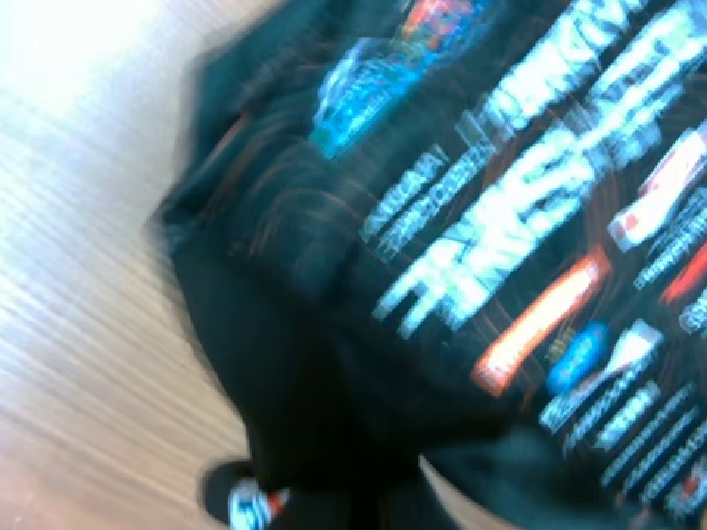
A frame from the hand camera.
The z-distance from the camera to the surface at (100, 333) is 0.236 m.
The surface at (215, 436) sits 0.267 m from the camera.
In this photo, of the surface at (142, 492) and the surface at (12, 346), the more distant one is the surface at (142, 492).
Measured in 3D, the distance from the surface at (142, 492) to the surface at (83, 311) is 0.109 m.
